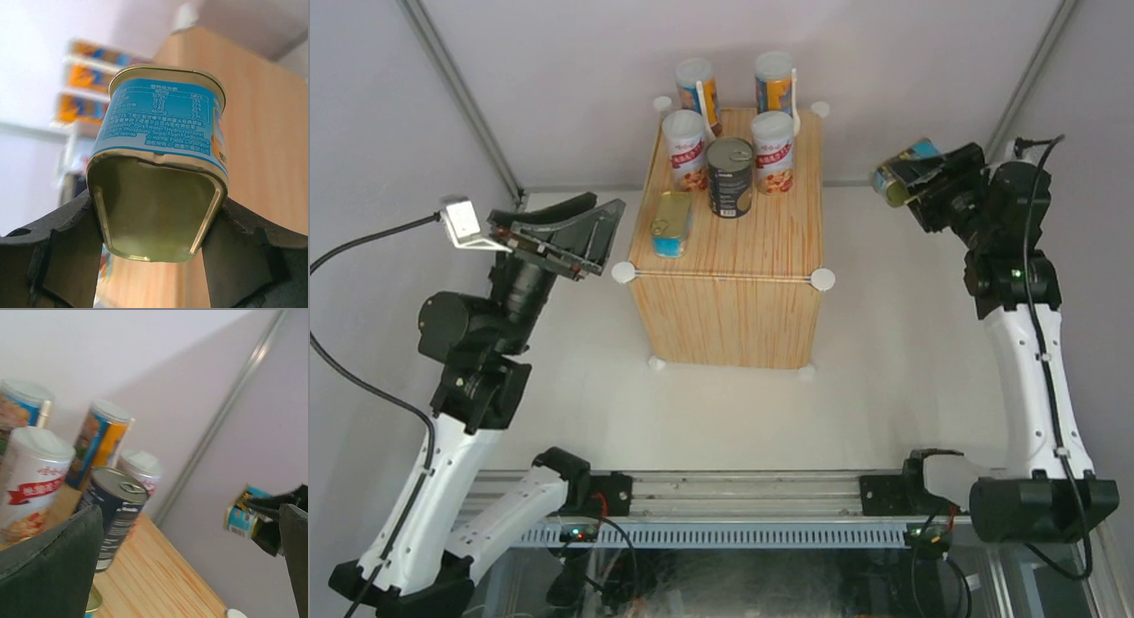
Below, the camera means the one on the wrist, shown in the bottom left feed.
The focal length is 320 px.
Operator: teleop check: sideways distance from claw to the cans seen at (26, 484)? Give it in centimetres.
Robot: It comes to 17.3 centimeters left.
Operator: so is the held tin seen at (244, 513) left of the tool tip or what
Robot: Nope
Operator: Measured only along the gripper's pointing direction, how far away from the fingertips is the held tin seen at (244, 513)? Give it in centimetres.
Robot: 21.1 centimeters or so.
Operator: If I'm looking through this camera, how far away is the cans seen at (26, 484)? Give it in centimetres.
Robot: The cans seen at (26, 484) sits about 33.6 centimeters away.
